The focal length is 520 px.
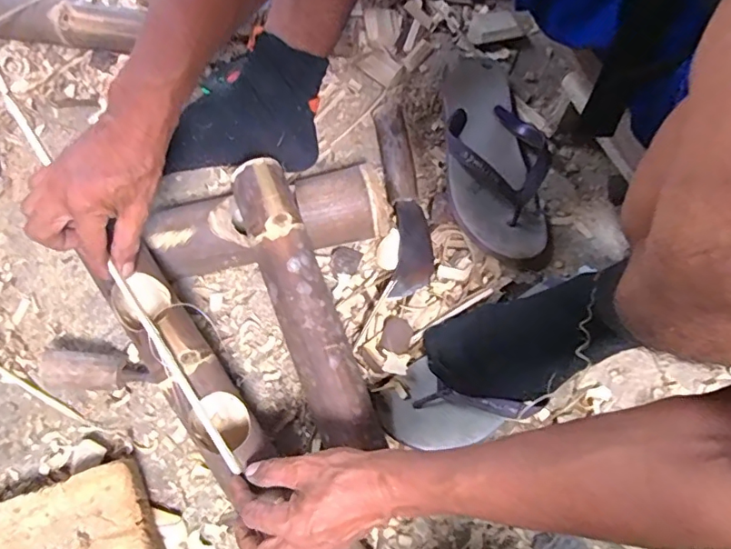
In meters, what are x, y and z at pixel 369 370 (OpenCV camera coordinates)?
(0.002, 0.103, 0.543)

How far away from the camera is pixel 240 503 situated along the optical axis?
0.406 meters

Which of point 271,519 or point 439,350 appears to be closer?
point 271,519

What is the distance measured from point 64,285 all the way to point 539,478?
0.544 m

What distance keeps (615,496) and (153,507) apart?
416 mm

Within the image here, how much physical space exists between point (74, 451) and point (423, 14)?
67.0 cm

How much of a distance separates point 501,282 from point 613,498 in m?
0.309

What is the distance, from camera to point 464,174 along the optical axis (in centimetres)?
61.8

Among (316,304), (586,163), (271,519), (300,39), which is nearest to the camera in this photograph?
(271,519)

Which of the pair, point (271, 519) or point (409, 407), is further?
point (409, 407)

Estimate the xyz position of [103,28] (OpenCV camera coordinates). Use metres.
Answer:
(-0.324, -0.298, 0.633)

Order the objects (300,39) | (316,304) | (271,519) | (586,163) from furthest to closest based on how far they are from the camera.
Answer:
(586,163), (300,39), (316,304), (271,519)

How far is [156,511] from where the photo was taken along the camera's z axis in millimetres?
485

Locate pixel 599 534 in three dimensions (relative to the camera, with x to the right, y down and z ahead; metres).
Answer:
(0.139, 0.157, 0.310)

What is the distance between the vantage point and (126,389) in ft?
1.744

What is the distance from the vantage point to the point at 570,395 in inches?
21.49

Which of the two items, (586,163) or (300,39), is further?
(586,163)

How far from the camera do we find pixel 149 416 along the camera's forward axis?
524mm

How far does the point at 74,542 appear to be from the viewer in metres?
0.437

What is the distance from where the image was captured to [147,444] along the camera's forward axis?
51.4cm

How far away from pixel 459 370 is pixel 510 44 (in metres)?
0.426

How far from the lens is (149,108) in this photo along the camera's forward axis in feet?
1.326

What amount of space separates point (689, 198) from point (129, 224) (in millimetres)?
404
